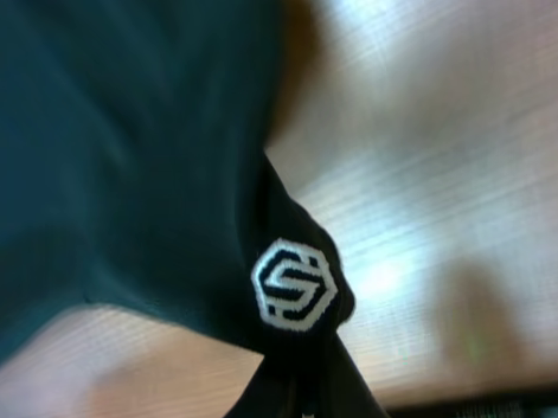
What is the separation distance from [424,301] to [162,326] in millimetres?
217

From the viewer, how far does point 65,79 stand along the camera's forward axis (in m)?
0.243

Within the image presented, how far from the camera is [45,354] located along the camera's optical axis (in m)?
0.399

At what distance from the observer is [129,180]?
25.2 cm

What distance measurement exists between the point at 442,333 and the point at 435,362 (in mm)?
31

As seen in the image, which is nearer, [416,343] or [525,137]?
[525,137]

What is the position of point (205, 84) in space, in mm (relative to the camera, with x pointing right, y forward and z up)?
(-41, 221, 71)

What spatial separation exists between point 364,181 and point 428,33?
86 millimetres

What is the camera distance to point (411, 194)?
0.735 ft

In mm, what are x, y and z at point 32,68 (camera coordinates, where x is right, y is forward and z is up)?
(-151, 246, 87)

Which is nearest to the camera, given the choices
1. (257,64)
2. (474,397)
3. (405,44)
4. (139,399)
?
(405,44)

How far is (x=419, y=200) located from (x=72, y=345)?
34.8 centimetres

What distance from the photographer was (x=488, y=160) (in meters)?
0.203

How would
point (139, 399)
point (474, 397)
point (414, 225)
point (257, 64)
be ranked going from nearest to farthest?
1. point (257, 64)
2. point (414, 225)
3. point (474, 397)
4. point (139, 399)

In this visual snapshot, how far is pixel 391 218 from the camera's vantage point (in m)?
0.234

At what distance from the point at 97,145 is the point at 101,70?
47mm

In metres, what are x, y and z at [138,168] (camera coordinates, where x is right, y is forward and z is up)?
(-0.088, 0.248, 0.025)

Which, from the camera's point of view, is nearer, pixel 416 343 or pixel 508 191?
pixel 508 191

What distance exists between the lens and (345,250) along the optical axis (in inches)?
10.00

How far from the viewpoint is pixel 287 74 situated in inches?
8.31

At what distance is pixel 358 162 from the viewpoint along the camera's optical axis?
0.224 metres

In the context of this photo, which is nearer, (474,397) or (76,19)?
(76,19)
